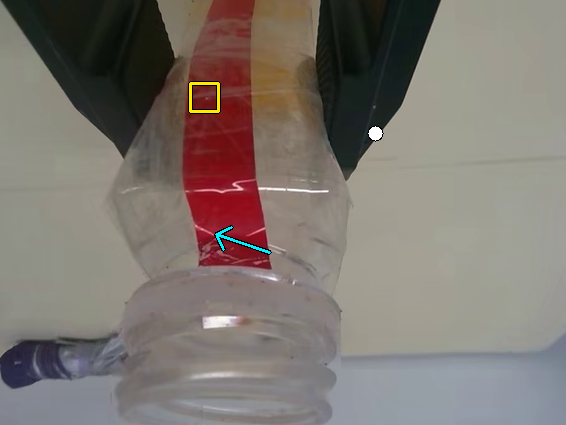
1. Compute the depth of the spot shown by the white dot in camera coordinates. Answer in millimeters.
66 mm
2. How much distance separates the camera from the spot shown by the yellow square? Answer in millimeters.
62 mm
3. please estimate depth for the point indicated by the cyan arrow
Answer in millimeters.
66 mm
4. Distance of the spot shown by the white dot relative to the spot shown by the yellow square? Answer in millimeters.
32 mm
